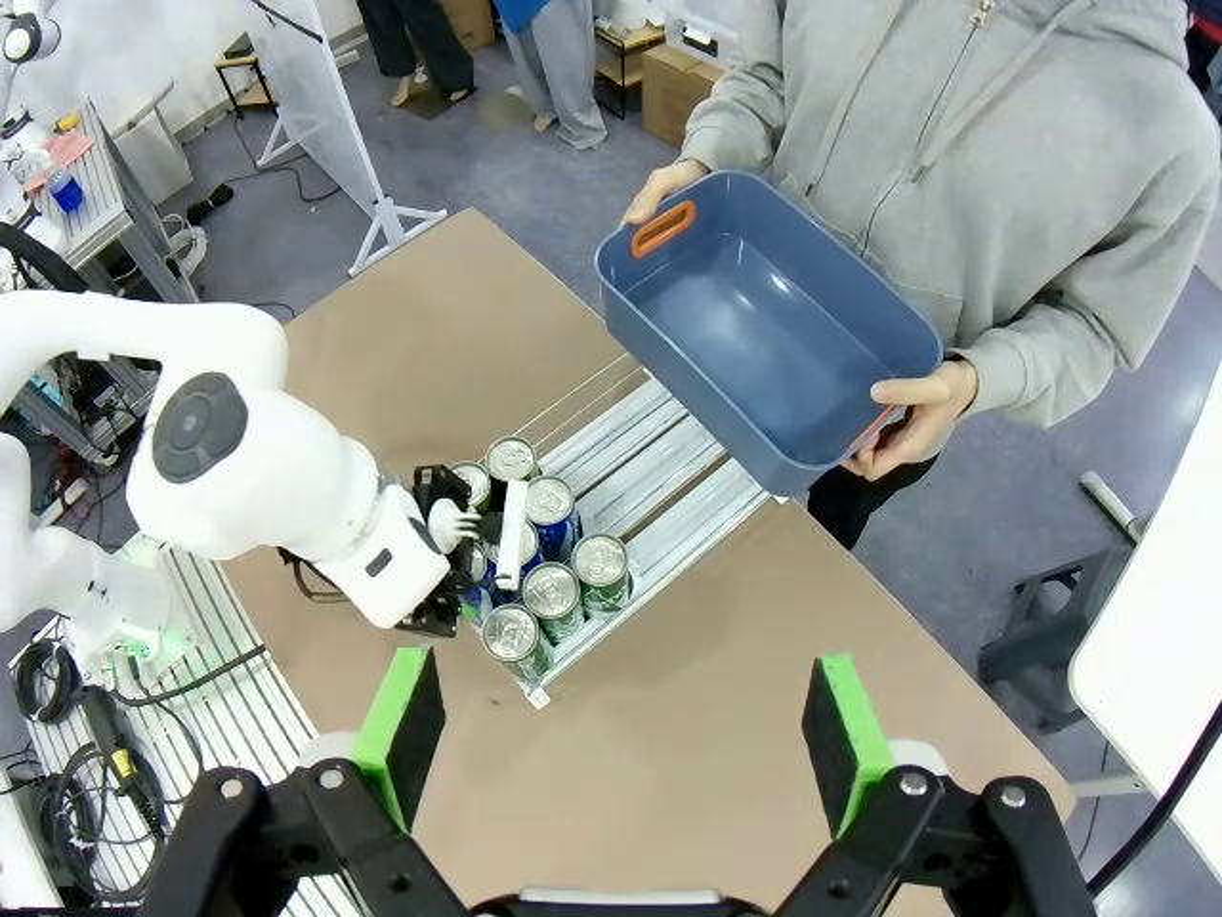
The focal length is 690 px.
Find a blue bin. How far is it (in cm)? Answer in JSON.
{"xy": [766, 325], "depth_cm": 66.4}
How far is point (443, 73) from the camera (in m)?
2.343
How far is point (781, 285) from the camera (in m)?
0.665
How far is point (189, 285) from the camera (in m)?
1.945
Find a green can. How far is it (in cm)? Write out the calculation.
Pixel: (600, 554)
Edges: (580, 582), (626, 569)
Apparent size = sqrt((626 - 580)^2 + (582 - 569)^2) = 48 px
True size ≈ 4.3 cm
Depth = focal length * true size / apparent size = 690 * 4.3 / 48 = 61.8 cm
